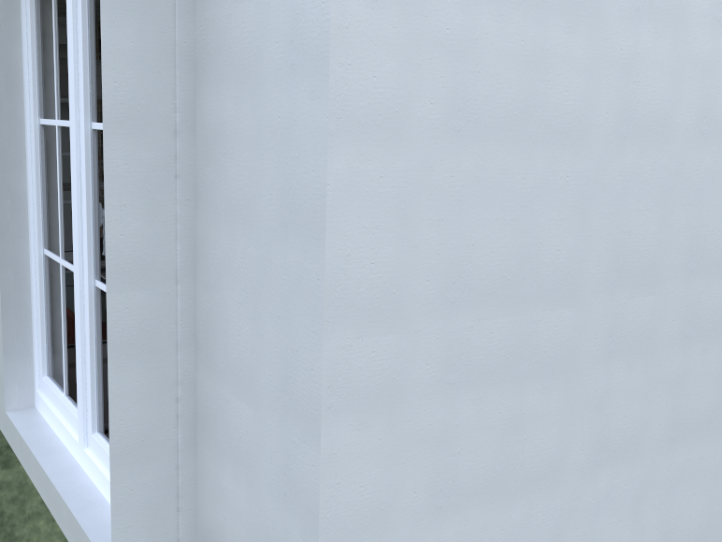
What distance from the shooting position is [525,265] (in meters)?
2.13

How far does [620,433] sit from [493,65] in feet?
3.86

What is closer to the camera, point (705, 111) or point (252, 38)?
point (252, 38)

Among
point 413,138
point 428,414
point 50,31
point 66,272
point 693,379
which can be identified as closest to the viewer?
point 413,138

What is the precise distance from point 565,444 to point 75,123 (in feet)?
6.24

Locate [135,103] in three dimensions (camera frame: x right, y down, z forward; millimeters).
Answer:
(-606, -450, 2189)

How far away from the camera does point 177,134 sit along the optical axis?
7.45 feet

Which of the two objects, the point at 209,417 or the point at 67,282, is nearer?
the point at 209,417

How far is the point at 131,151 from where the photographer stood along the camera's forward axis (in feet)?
7.24

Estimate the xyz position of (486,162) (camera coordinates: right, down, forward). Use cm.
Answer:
(30, -26, 200)

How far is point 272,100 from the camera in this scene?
1918 millimetres

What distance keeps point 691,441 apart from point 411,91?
5.16 ft

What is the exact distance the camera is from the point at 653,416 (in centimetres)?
255

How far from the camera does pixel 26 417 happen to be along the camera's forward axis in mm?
3535

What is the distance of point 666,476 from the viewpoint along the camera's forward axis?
2.64m

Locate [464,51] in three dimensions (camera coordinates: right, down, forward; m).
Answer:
(0.24, -0.50, 1.90)

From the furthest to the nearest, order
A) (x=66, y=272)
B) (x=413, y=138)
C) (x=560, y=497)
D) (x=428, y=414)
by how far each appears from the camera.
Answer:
(x=66, y=272) > (x=560, y=497) > (x=428, y=414) > (x=413, y=138)

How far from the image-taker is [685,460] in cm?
268

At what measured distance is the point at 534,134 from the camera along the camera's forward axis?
2.07 meters

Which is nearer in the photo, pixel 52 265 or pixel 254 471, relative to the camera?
pixel 254 471

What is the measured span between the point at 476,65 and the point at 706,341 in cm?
128

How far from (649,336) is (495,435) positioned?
63 centimetres

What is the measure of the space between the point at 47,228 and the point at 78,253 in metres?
0.70
